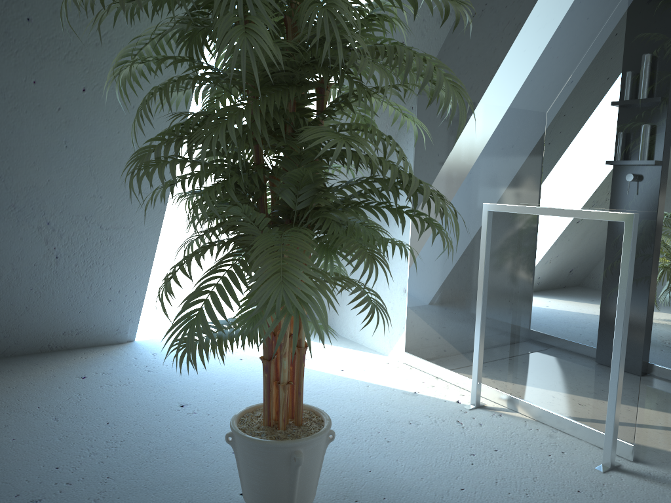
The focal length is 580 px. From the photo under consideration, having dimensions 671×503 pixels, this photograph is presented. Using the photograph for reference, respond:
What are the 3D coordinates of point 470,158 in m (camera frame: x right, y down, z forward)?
(0.60, -0.41, 2.58)

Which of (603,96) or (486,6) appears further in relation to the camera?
(486,6)

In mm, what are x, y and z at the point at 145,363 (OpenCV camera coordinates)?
(-942, 556, 2877)

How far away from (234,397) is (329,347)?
88 cm

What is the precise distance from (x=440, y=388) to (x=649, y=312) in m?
1.16

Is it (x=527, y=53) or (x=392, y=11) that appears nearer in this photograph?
(x=392, y=11)

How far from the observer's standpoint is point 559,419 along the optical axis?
2247mm

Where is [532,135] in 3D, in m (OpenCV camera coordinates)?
(0.78, -0.46, 2.30)

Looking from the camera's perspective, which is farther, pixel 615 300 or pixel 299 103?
pixel 615 300

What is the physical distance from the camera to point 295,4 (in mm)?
1455

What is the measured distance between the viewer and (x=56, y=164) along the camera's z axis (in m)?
2.28

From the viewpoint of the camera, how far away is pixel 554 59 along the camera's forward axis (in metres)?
2.20

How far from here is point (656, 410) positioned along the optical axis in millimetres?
2495

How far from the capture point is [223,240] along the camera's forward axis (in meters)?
1.60

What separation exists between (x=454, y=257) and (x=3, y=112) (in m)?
1.91

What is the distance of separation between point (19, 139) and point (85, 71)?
36cm

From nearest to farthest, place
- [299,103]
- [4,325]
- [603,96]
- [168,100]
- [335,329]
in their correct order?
1. [168,100]
2. [299,103]
3. [603,96]
4. [4,325]
5. [335,329]

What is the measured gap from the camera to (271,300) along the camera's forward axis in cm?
110

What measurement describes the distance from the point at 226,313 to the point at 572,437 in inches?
90.2

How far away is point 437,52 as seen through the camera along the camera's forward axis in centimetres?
272

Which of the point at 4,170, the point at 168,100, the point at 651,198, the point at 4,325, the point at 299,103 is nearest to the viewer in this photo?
the point at 168,100

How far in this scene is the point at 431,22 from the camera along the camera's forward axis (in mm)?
2585

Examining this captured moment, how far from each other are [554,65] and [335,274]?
127 cm
